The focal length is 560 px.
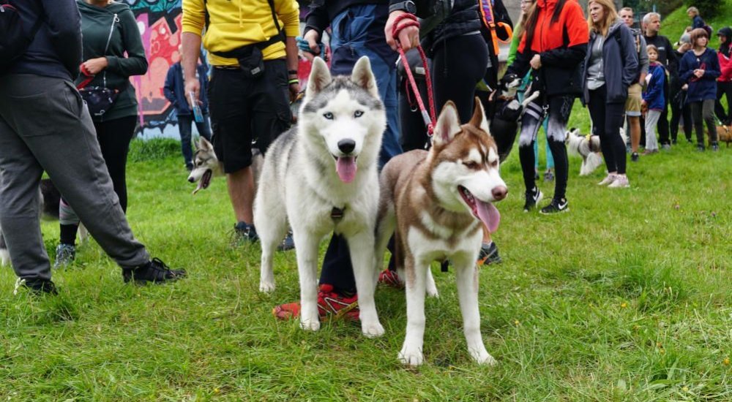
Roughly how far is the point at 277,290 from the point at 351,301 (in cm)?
62

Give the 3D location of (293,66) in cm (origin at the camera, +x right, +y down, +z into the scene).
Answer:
(-59, -110, 457)

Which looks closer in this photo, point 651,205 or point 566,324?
point 566,324

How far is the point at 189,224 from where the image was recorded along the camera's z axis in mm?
6230

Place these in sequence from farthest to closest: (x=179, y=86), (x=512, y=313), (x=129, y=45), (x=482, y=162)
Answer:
(x=179, y=86) → (x=129, y=45) → (x=512, y=313) → (x=482, y=162)

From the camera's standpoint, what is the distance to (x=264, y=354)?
2.44m

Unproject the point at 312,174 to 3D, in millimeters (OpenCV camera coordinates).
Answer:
(-265, -133, 2799)

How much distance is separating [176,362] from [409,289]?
104 cm

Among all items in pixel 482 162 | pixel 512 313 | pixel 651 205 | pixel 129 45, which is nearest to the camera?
pixel 482 162

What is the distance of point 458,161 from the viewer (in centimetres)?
234

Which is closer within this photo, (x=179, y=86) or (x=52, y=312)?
(x=52, y=312)

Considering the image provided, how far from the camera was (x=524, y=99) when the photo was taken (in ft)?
20.0

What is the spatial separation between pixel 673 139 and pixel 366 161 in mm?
10640

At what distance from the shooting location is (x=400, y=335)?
105 inches

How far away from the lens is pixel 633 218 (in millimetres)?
5066

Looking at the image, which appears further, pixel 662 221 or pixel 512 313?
pixel 662 221

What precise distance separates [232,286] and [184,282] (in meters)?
0.34

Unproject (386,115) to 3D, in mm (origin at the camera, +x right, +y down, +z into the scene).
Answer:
(129, -532, 3469)

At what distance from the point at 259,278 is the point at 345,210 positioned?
1.24 meters

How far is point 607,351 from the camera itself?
7.55 feet

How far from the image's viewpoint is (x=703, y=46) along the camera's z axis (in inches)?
427

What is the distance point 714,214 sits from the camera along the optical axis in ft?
16.0

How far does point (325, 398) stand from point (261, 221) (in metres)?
1.74
